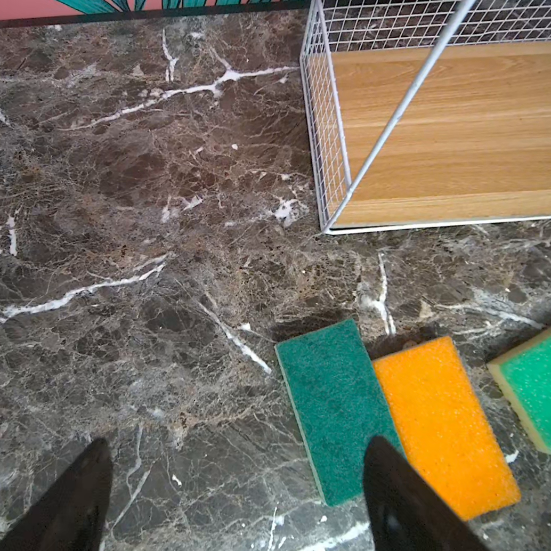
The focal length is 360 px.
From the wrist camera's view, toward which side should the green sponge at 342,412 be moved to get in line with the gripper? Left
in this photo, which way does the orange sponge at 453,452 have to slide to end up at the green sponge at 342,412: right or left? Left
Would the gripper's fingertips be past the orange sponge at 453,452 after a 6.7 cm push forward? No
